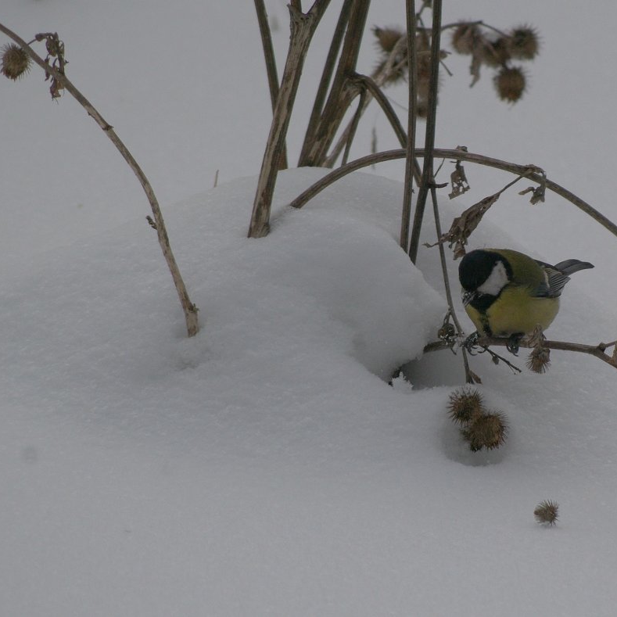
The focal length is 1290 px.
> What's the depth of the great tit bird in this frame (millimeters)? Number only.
931
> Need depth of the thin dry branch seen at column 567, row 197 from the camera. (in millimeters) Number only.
913
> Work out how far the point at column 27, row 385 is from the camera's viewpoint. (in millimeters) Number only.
811
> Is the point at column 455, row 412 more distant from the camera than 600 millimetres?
yes
